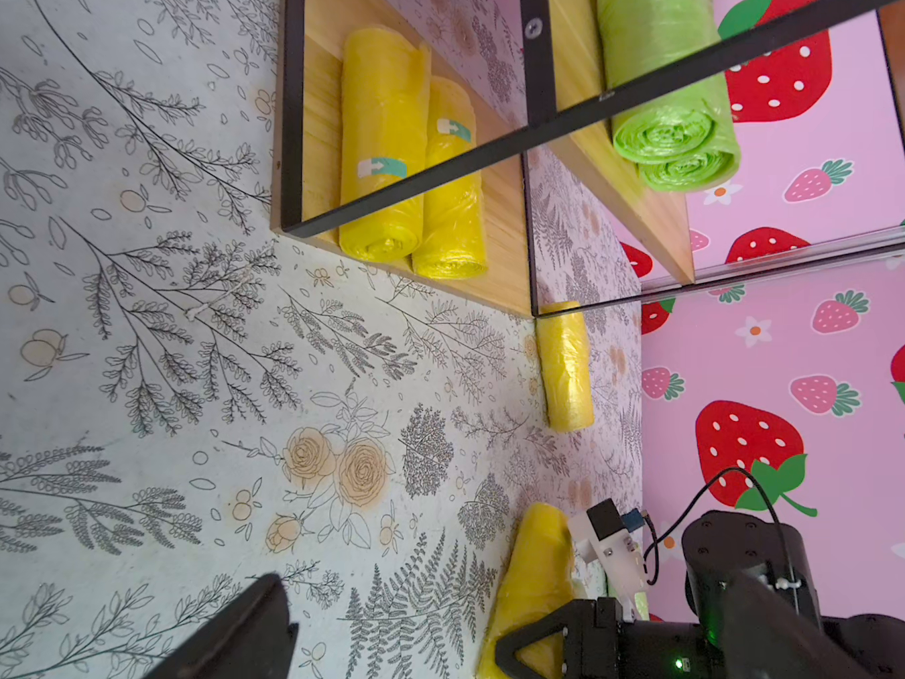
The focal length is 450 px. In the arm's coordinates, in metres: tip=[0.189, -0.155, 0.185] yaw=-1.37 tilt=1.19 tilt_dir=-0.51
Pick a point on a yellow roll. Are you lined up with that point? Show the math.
Yellow roll: pixel (530, 586)
Where the gripper would land, going straight down: (145, 543)
Gap right in the picture ≈ 0.266 m
Gap up in the picture ≈ -0.052 m
Picture right, in the arm's axes = (cos(yaw), sin(yaw)) = (cos(-1.37), sin(-1.37)) = (0.199, -0.980)
Picture up, in the arm's axes = (-sin(yaw), cos(yaw)) = (0.980, 0.199)
Move = gap right × picture right + gap up × picture up = 0.266 × (0.199, -0.980) + (-0.052) × (0.980, 0.199) = (0.002, -0.271) m
Goal = tip + move = (0.189, -0.155) + (0.002, -0.271) = (0.191, -0.426) m
Length of the move = √(0.002² + (-0.271)²) = 0.271 m
Lined up (within 0.02 m)? 0.271 ≥ 0.02, so no
